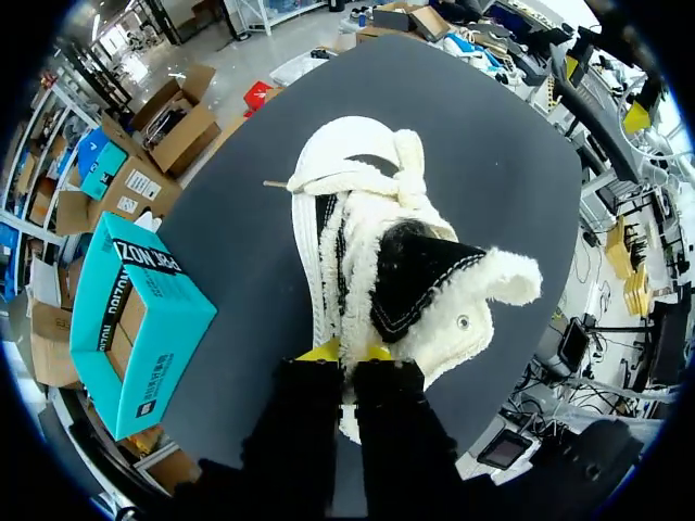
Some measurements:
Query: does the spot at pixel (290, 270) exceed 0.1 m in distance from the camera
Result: Yes.
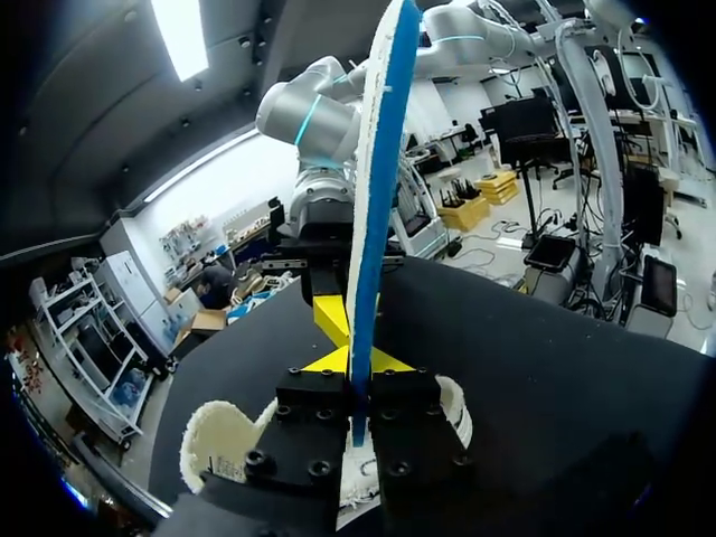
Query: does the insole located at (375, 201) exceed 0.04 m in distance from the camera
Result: Yes.
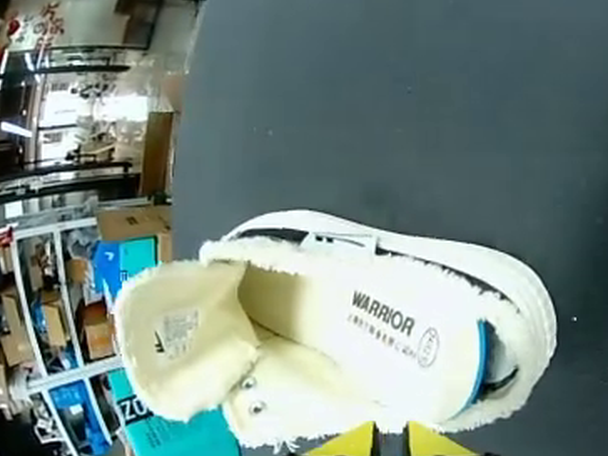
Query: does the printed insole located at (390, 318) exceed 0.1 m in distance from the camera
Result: Yes.
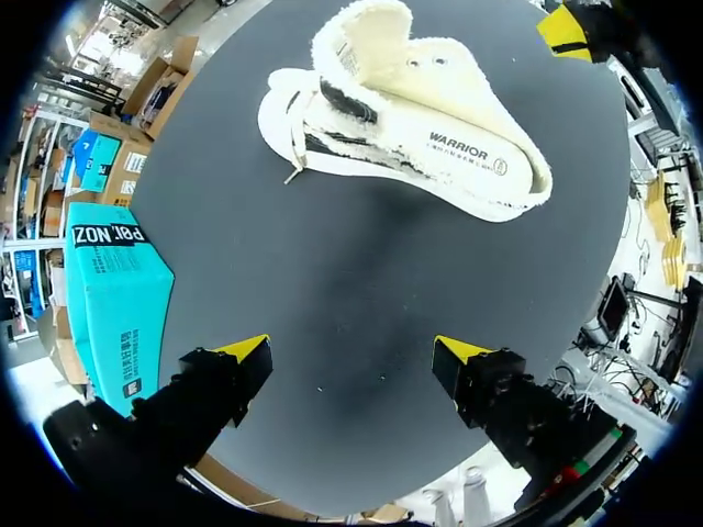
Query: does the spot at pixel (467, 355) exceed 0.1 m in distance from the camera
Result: No.
